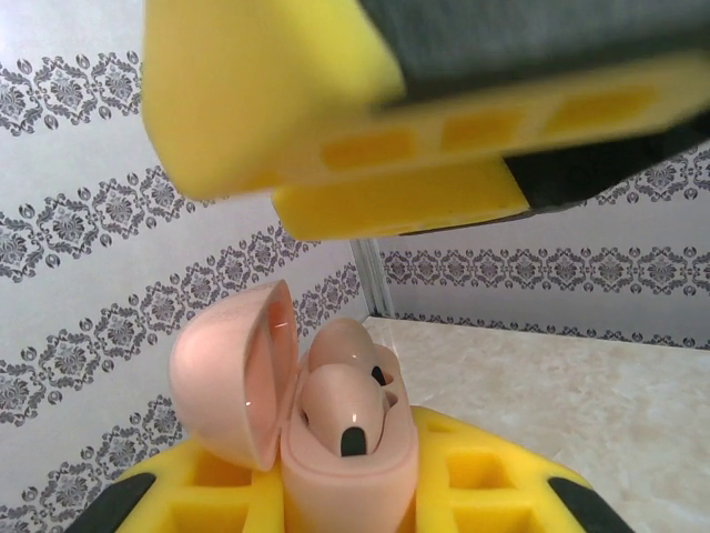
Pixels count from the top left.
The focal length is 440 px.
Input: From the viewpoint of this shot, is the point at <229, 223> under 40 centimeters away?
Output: nope
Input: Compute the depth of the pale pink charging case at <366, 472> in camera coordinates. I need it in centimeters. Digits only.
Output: 5.6
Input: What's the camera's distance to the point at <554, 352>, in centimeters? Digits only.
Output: 59.3
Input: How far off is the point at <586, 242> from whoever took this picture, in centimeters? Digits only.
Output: 61.7
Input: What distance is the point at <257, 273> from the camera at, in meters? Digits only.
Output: 0.676
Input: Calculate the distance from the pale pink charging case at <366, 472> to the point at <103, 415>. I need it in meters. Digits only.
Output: 0.550
